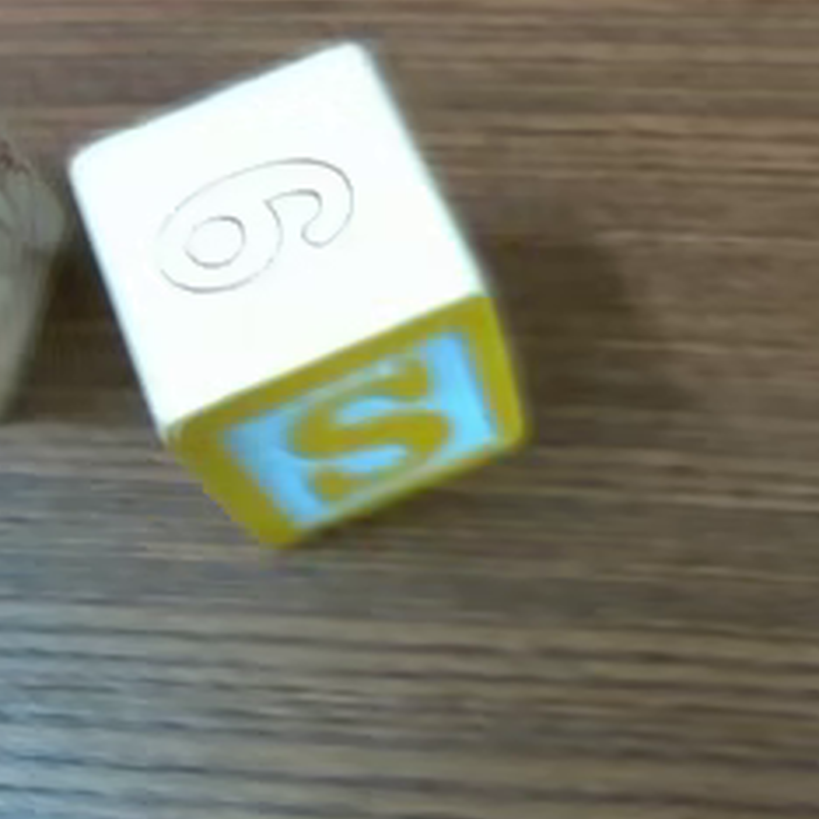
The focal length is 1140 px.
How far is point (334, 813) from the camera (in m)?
0.112
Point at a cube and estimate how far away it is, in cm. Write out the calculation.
Pixel: (295, 285)
Edges: (217, 95), (379, 501)
Apparent size = sqrt((379 - 217)^2 + (501 - 95)^2) = 437 px
Actual size ≈ 4.1 cm
Depth = focal length * actual size / apparent size = 1140 * 4.1 / 437 = 10.7 cm
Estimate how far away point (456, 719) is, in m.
0.115
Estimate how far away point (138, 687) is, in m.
0.118
